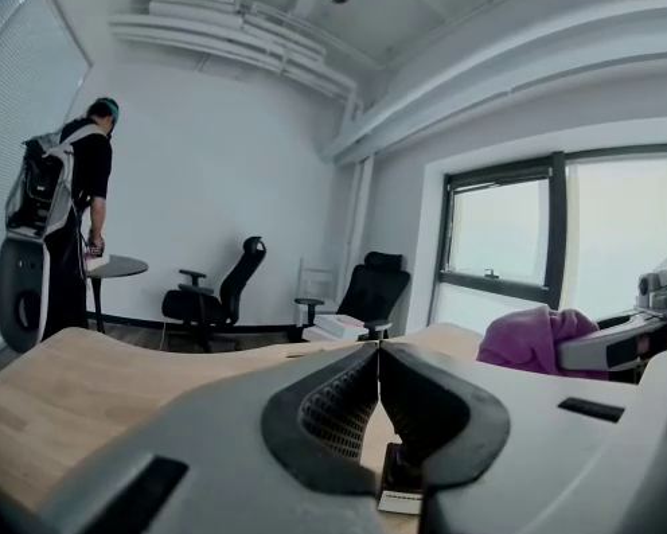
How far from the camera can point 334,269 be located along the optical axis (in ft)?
7.678

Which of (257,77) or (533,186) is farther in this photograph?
(257,77)

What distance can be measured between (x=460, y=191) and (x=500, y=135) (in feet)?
1.960

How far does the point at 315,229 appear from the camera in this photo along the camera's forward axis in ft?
7.284

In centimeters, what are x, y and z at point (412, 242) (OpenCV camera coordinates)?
(61.5, -18.5, 150.3)

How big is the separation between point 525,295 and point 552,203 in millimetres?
594

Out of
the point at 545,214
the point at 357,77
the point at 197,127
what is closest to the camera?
the point at 545,214

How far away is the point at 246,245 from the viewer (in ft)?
5.887

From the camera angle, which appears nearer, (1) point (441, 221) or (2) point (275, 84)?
(1) point (441, 221)

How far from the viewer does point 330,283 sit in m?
2.325

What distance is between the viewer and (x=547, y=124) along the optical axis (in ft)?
1.771

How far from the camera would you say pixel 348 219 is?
201.4 centimetres

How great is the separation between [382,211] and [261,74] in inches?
82.06

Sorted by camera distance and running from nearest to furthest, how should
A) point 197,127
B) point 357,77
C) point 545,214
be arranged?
1. point 545,214
2. point 197,127
3. point 357,77

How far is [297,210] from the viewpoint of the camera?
2.117 m

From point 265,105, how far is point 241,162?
27.73 inches

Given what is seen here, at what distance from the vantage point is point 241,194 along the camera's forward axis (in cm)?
186.5

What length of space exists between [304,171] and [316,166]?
0.160 m

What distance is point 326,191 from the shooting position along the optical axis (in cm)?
220.7

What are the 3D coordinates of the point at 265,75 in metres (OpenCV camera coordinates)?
(-0.868, -2.083, 1.704)

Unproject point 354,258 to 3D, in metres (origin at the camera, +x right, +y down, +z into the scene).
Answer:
(0.200, -0.076, 1.956)

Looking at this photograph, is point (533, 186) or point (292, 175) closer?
point (533, 186)

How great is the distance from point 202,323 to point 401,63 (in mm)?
3006
